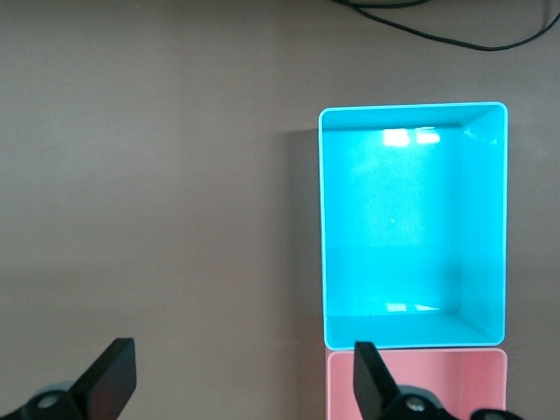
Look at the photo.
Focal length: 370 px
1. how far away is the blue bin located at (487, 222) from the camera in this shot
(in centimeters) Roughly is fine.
52 centimeters.
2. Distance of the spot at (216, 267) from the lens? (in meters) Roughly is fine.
0.59 meters.
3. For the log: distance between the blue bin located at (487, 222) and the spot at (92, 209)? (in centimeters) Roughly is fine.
59 centimeters.
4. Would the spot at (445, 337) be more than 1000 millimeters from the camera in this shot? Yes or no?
No.
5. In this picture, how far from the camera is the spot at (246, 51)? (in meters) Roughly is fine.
0.57 meters.
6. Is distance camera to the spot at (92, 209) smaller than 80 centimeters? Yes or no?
Yes.
